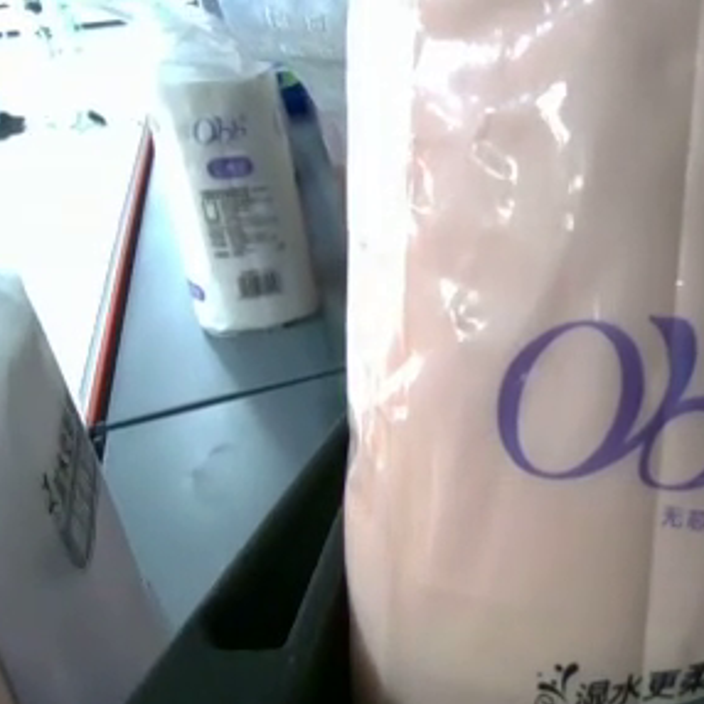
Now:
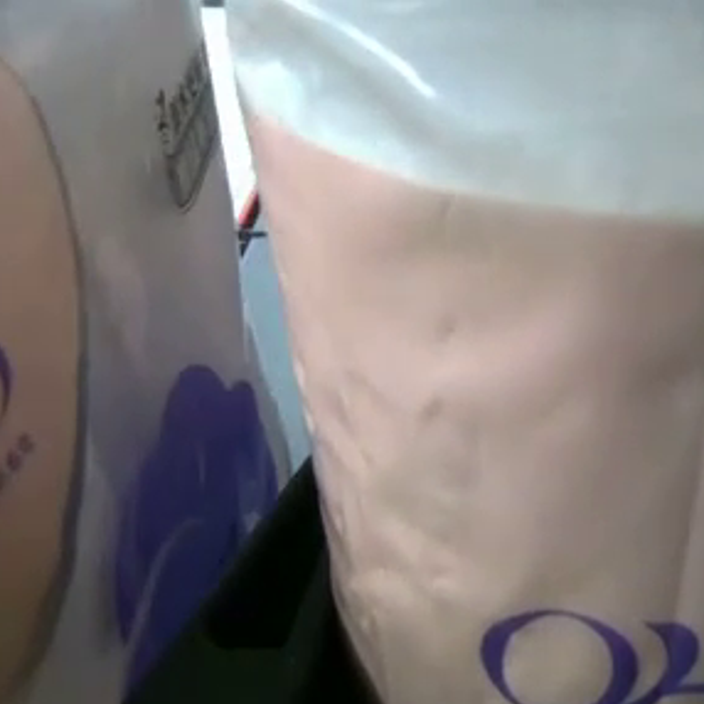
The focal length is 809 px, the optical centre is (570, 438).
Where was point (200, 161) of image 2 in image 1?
[89, 509]
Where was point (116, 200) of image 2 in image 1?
[33, 615]
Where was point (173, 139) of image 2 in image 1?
[63, 511]
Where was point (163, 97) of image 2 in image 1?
[47, 479]
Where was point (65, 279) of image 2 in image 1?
out of view
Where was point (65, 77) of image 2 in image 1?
out of view
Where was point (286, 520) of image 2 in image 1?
on the gripper
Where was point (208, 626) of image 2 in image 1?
on the gripper
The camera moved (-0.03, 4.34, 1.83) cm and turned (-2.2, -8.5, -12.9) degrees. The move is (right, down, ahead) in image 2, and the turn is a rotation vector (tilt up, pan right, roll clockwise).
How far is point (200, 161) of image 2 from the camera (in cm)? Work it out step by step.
In image 1: (89, 509)
Lens distortion: small
Without the rotation = (89, 509) rotated by (2.2, 8.5, 12.9) degrees = (239, 386)
Shift in y = 386 - 161 = 225 px
Pixels from centre = 386 - 438 = -52 px
Depth = (focal length * move down - pixels from centre * move ahead) / shift = (809 * 4.34 - (-52) * 1.83) / 225 = (3511.06 - (-95.16)) / 225 = 3606.22 / 225 = 16.0 cm
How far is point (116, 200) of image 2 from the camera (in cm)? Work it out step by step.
In image 1: (33, 615)
Lens distortion: small
Without the rotation = (33, 615) rotated by (2.2, 8.5, 12.9) degrees = (173, 469)
Shift in y = 469 - 200 = 269 px
Pixels from centre = 469 - 438 = 31 px
Depth = (focal length * move down - pixels from centre * move ahead) / shift = (809 * 4.34 - 31 * 1.83) / 269 = (3511.06 - 56.73) / 269 = 3454.33 / 269 = 12.8 cm
